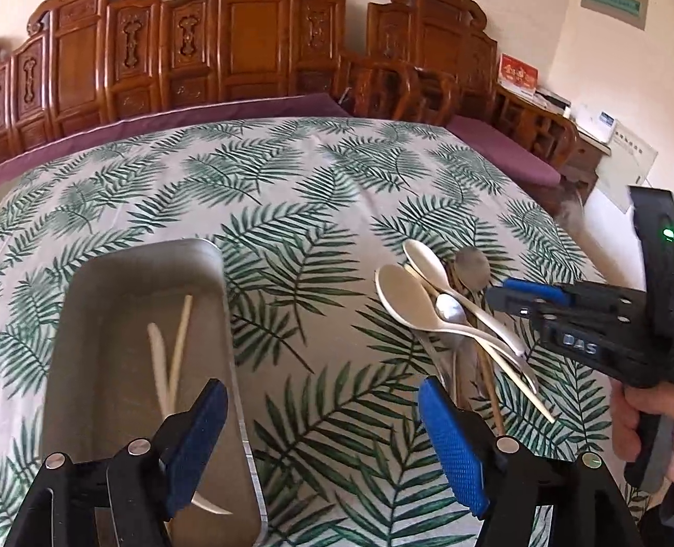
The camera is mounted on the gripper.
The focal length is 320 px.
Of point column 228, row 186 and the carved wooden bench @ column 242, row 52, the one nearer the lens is point column 228, row 186.
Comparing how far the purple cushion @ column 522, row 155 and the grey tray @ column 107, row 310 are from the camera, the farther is the purple cushion.
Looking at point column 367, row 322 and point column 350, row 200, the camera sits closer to point column 367, row 322.
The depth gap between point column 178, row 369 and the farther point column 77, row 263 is 56 mm.
